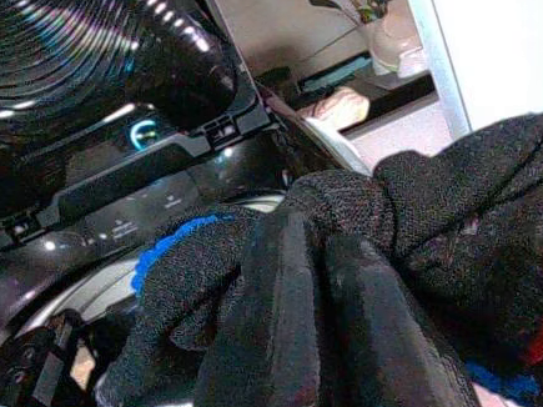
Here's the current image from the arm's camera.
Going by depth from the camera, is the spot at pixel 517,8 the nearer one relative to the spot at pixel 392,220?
nope
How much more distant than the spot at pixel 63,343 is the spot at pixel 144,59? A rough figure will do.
456 mm
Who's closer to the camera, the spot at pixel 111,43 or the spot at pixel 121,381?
the spot at pixel 121,381
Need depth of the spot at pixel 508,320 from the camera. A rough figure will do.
92 mm
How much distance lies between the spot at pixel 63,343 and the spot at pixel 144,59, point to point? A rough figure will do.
519 mm
